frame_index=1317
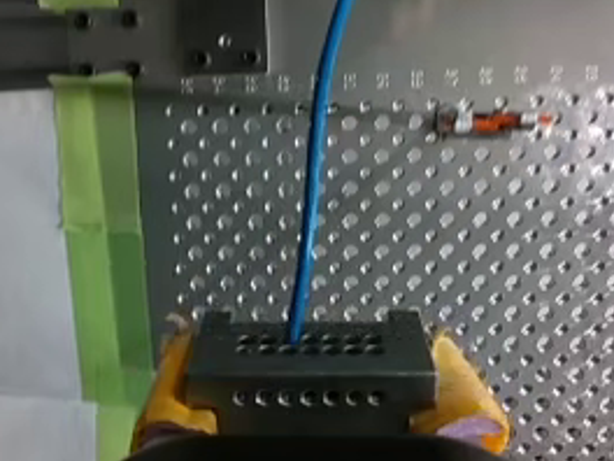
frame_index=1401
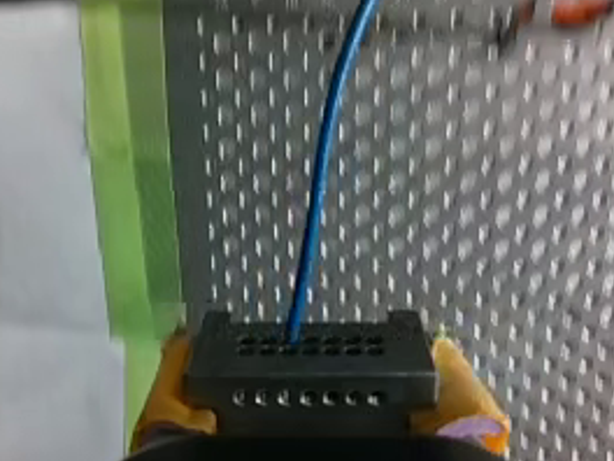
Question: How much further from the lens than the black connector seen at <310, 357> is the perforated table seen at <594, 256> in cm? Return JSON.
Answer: {"result_cm": 27.6}

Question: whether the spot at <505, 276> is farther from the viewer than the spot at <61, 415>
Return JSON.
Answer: {"result": false}

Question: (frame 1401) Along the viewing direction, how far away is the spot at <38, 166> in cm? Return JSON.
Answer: {"result_cm": 43.4}

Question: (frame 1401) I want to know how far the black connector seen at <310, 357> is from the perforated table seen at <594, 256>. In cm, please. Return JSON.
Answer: {"result_cm": 32.0}

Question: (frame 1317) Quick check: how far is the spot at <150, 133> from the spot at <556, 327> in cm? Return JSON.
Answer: {"result_cm": 28.2}

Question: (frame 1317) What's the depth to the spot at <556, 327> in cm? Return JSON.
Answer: {"result_cm": 44.0}

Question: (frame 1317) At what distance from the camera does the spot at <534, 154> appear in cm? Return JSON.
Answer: {"result_cm": 42.4}

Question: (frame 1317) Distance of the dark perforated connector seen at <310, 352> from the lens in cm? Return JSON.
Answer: {"result_cm": 12.4}

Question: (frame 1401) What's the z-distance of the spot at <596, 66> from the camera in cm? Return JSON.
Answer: {"result_cm": 37.8}

